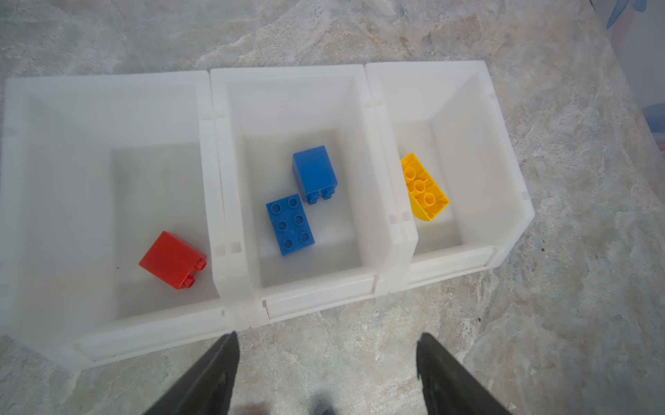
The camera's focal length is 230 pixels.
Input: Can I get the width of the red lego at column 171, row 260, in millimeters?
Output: The red lego at column 171, row 260: about 41 millimeters.
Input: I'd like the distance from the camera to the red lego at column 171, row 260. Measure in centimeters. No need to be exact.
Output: 20 centimeters.
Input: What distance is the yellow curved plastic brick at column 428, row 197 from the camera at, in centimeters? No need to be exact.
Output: I'd say 25 centimeters.
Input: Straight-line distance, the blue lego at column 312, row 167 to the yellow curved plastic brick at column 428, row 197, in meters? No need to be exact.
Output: My estimate is 0.13 meters.
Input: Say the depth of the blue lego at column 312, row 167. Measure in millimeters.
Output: It's 217 millimeters away.
